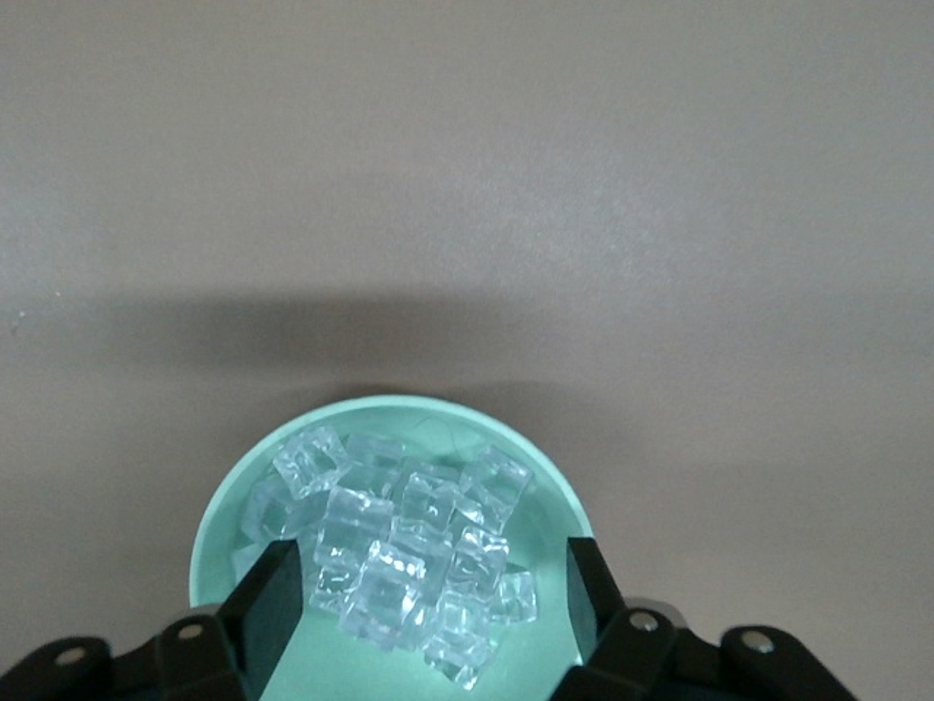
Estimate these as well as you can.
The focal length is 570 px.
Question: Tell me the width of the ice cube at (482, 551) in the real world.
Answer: roughly 2.0 cm

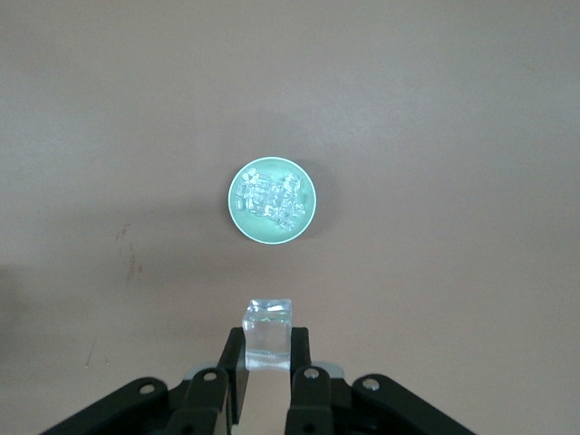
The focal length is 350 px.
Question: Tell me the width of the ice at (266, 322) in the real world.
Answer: roughly 2.0 cm

